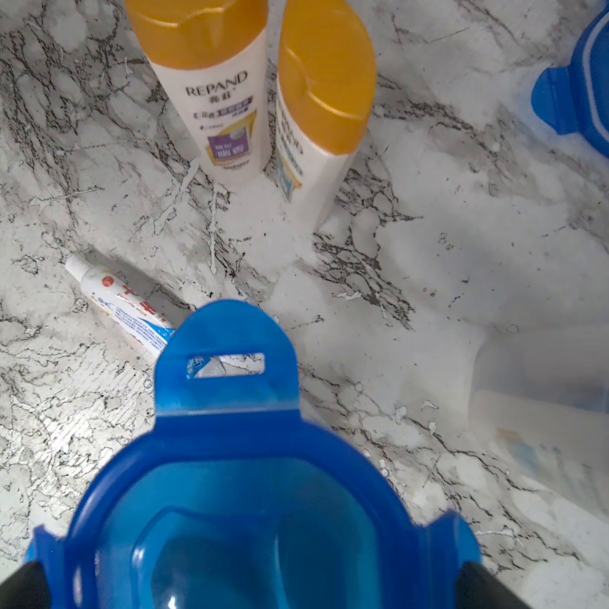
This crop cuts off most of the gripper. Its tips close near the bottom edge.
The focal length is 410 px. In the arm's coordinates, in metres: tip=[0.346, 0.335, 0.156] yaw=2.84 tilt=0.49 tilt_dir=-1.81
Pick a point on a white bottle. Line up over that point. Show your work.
White bottle: at (205, 39)
Where the gripper would land: (256, 590)
Offset right in the image ≈ -0.016 m
Offset up in the image ≈ 0.140 m
Image right, in the arm's axes = (cos(yaw), sin(yaw)) = (cos(2.84), sin(2.84)) = (-0.955, 0.297)
Image up, in the arm's axes = (-sin(yaw), cos(yaw)) = (-0.297, -0.955)
Move = offset right × image right + offset up × image up = -0.016 × (-0.955, 0.297) + 0.140 × (-0.297, -0.955) = (-0.026, -0.138) m
Goal = tip + move = (0.346, 0.335) + (-0.026, -0.138) = (0.320, 0.197) m
Length of the move = √((-0.026)² + (-0.138)²) = 0.140 m
Lined up already (within 0.02 m)? 0.140 ≥ 0.02, so no
